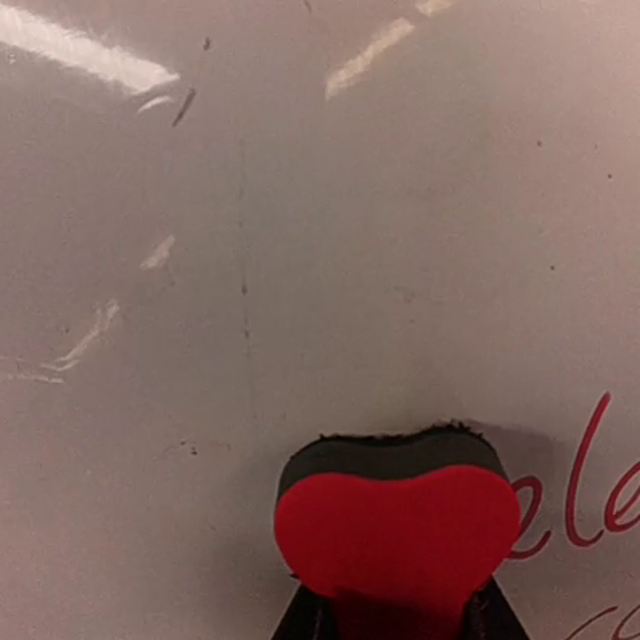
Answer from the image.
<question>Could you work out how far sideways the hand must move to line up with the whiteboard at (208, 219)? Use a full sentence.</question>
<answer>The side-to-side move that centers the gripper on the whiteboard is 2.8 centimeters left.</answer>
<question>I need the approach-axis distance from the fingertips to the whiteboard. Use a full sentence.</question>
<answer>The forward offset of the whiteboard from the gripper's fingertips along the approach axis is 1.2 centimeters.</answer>
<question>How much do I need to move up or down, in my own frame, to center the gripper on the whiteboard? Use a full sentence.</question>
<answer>Looking through the wrist camera, the vertical separation between the gripper's forward line and the whiteboard is 6.6 centimeters up.</answer>
